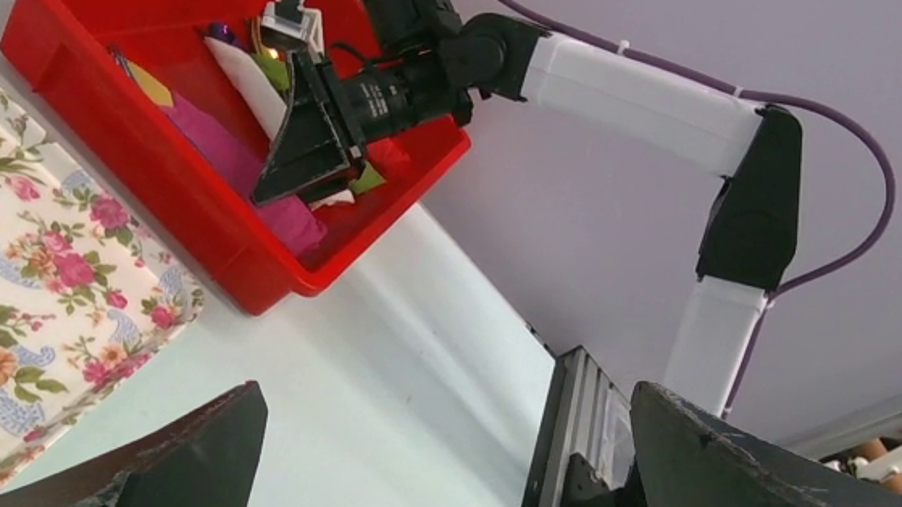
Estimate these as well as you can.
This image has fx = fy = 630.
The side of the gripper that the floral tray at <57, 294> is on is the left.
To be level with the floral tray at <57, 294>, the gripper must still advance 7.0 in.
